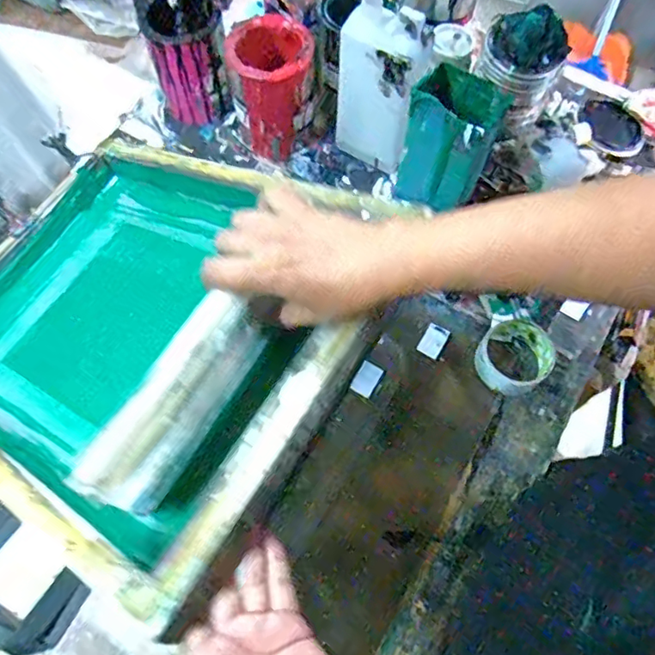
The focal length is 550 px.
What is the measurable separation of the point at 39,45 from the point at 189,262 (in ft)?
6.633

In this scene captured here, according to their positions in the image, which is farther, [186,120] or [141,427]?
[186,120]

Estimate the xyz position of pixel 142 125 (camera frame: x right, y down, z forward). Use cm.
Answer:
(-27.9, -30.5, 82.2)

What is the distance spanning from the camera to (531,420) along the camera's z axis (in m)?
0.656

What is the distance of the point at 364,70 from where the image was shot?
0.641 meters

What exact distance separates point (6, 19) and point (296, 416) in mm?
2409

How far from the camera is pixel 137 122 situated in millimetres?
823

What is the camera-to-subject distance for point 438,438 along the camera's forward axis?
0.655 metres

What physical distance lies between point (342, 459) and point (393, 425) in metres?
0.075

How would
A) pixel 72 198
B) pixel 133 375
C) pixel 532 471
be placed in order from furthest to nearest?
pixel 72 198
pixel 532 471
pixel 133 375

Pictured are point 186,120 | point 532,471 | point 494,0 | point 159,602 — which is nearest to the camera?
point 159,602

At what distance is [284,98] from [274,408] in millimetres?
447

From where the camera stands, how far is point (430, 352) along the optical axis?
68.8cm

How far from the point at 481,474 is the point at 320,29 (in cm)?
59.2

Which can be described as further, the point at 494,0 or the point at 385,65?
the point at 494,0

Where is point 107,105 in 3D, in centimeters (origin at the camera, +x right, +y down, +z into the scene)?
(-93.4, -94.2, 231.0)

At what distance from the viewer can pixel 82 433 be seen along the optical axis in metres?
0.533

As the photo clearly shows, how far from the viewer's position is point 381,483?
636 mm

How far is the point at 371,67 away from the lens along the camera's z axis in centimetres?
62.9

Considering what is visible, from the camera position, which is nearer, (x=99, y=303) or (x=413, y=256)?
(x=413, y=256)

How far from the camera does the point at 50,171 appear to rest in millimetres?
904

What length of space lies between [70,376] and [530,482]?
52.7cm

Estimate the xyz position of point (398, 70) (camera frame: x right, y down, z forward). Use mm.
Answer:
(80, -289, 615)
